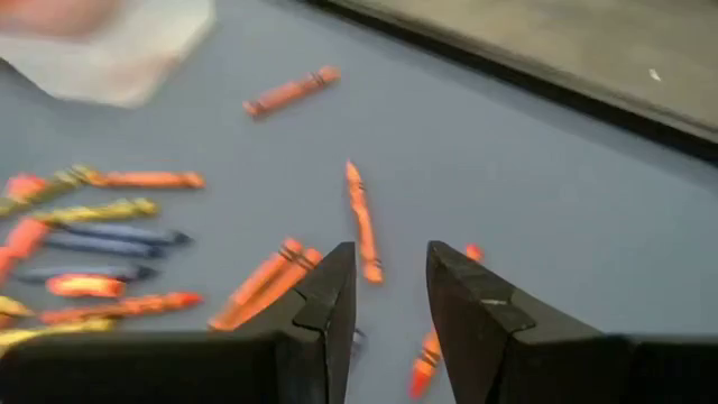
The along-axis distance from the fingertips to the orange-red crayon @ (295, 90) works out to 244 millimetres.
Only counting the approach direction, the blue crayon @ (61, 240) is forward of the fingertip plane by 124 millimetres.
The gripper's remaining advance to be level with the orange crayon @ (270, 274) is 94 millimetres.
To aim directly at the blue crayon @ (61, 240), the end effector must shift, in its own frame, down.
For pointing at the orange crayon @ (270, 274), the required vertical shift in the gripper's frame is down.
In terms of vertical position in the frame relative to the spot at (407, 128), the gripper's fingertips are further down.
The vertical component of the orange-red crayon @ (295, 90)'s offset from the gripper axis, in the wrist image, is 34 millimetres up.
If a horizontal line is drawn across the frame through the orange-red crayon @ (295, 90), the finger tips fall below it.
